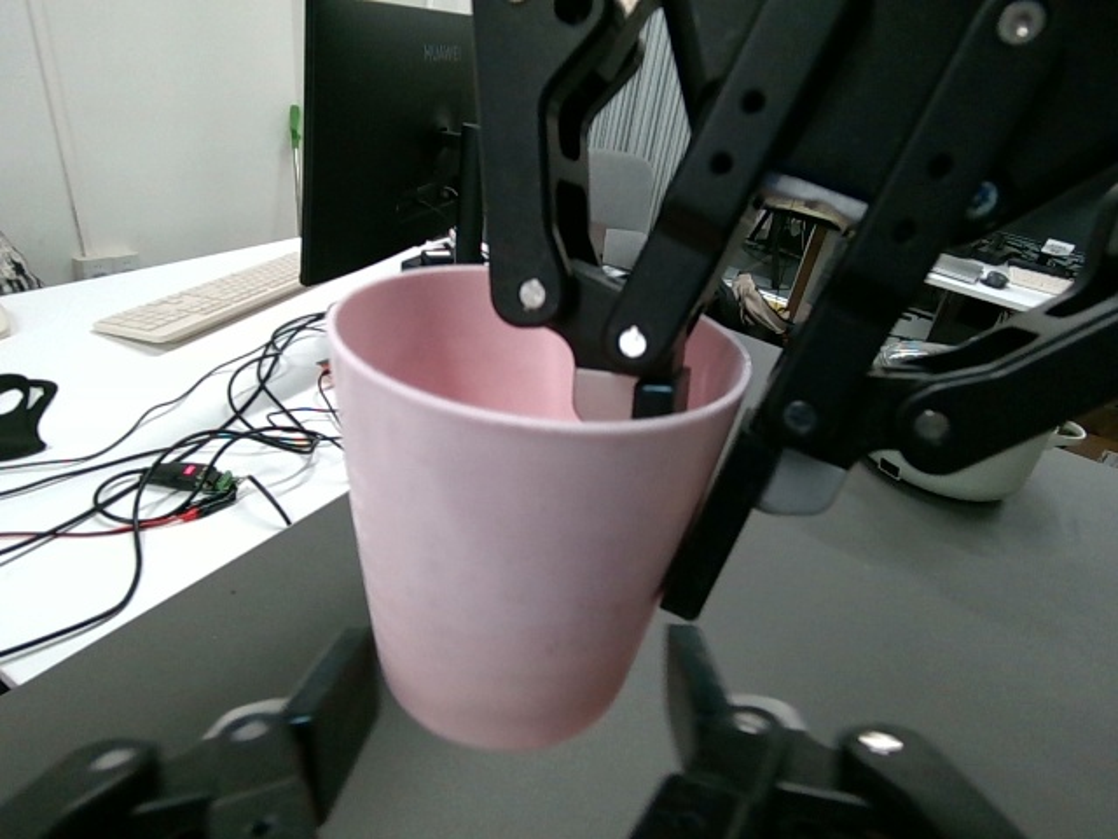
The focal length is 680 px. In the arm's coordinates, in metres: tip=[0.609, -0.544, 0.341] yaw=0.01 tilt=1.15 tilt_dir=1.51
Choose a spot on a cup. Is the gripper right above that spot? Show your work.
Cup: pixel (524, 540)
Spot straight below the gripper: (522, 682)
Error right in the picture: about -0.006 m
Error up in the picture: about -0.020 m, after correcting for the viewing angle (in raw pixels, the point is above the landing spot)
Picture right, in the arm's axes = (cos(yaw), sin(yaw)) = (cos(0.01), sin(0.01)) = (1.000, 0.010)
Picture up, in the arm's axes = (-sin(yaw), cos(yaw)) = (-0.010, 1.000)
Move = error right * picture right + error up * picture up = -0.006 * (1.000, 0.010) + (-0.020) * (-0.010, 1.000) = (-0.006, -0.020) m
New position = tip + move = (0.609, -0.544) + (-0.006, -0.020) = (0.603, -0.564) m
Length of the move = sqrt((-0.006)^2 + (-0.020)^2) = 0.021 m
Lined up (within 0.02 m)? 0.021 >= 0.02, so no
